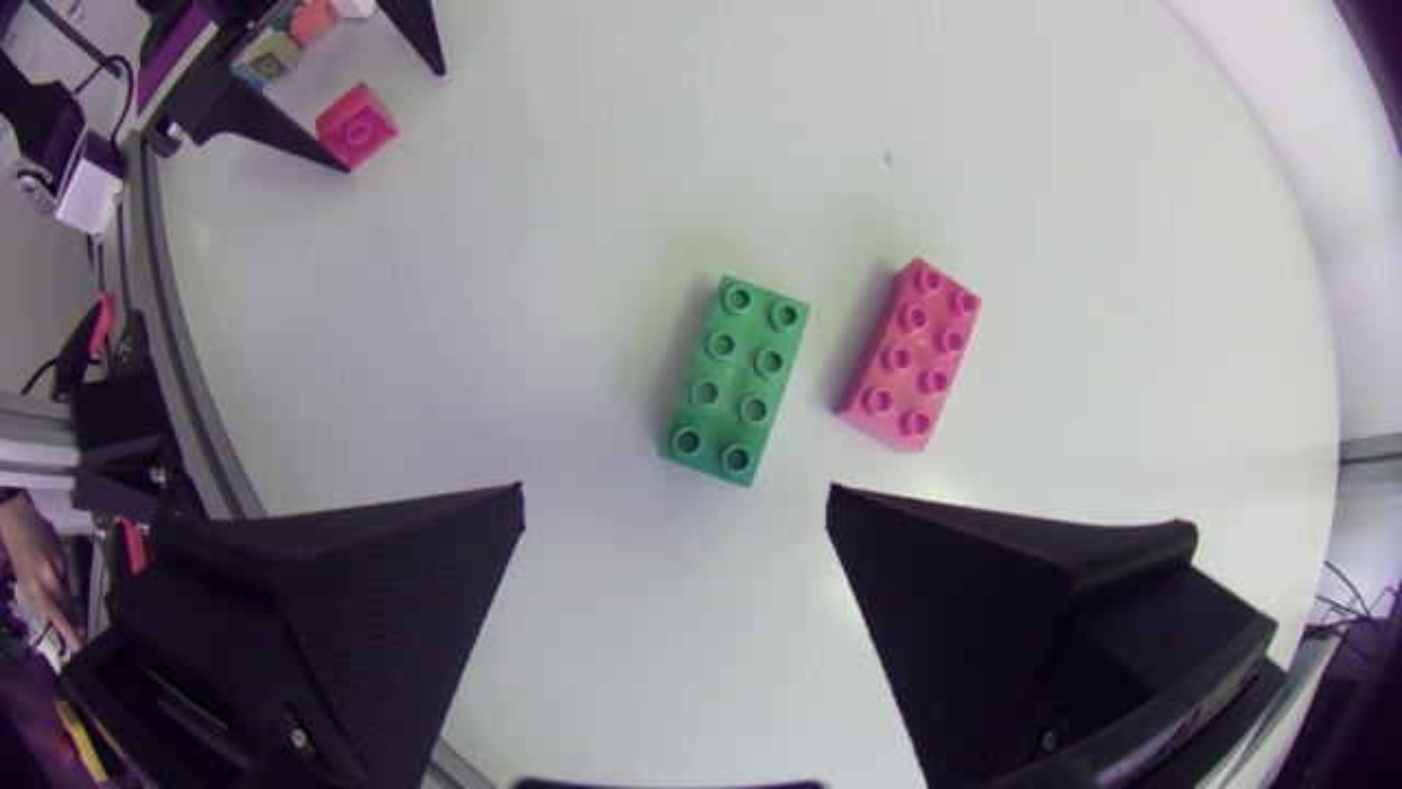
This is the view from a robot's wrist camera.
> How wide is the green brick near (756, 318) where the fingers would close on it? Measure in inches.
The span of the green brick near (756, 318) from edge to edge is 1.2 in.
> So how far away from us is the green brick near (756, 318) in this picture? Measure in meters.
The range from the camera to the green brick near (756, 318) is 0.162 m.
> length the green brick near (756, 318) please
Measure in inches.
The longest visible dimension of the green brick near (756, 318) is 2.5 in.
